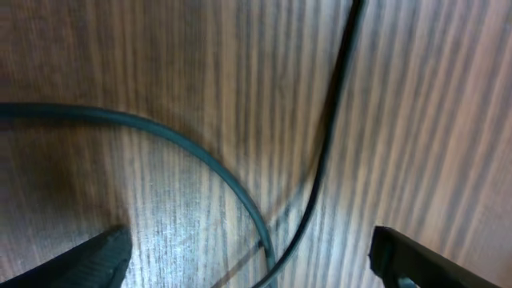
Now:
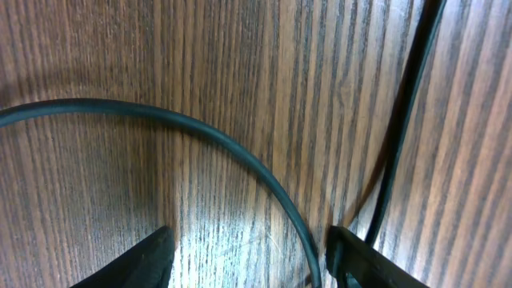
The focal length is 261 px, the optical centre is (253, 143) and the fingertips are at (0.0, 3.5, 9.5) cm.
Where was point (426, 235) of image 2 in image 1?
[358, 202]
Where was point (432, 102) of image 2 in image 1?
[358, 90]
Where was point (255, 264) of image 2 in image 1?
[213, 248]
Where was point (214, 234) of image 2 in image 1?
[172, 225]
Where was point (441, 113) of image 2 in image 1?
[365, 100]
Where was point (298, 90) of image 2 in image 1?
[242, 85]
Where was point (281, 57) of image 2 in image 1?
[224, 53]
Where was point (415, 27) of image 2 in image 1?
[343, 26]
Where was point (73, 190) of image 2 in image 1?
[8, 200]
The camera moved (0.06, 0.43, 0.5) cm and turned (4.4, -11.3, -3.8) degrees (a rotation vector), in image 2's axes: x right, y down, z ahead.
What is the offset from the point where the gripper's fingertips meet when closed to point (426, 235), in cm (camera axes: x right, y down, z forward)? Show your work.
In image 1: (358, 202)
Lens distortion: small
Without the rotation = (358, 202) rotated by (-4.4, 11.3, 3.8) degrees = (422, 241)
Parallax in y = 241 - 235 = 6 px, too small to triangulate
Depth ~ 10.1 cm
Right of the camera = (x - centre x) * depth / focal length = (426 - 253) * 10.1 / 261 = 6.7 cm
Down from the camera = (y - centre y) * depth / focal length = (235 - 143) * 10.1 / 261 = 3.6 cm
From the fingertips = (right, down, depth) - fingertips = (6.7, 3.6, 10.1) - (0.0, 3.5, 9.5) = (6.7, 0.1, 0.6) cm
Between the fingers? no
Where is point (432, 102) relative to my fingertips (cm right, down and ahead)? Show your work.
In image 1: (358, 90)
Lens distortion: small
Without the rotation = (358, 90) rotated by (-4.4, 11.3, 3.8) degrees = (425, 116)
Parallax in y = 116 - 102 = 14 px
Pixels from centre = 116 - 143 = -27 px
Depth = (focal length * move down - pixels from centre * move ahead) / parallax = (261 * 0.43 - (-27) * 0.5) / 14 = (112.23 - (-13.5)) / 14 = 125.73 / 14 = 9.0 cm
Right of the camera = (x - centre x) * depth / focal length = (432 - 253) * 9.0 / 261 = 6.2 cm
Down from the camera = (y - centre y) * depth / focal length = (102 - 143) * 9.0 / 261 = -1.4 cm
From the fingertips = (right, down, depth) - fingertips = (6.2, -1.4, 9.0) - (0.0, 3.5, 9.5) = (6.2, -4.9, -0.5) cm
Between the fingers? no
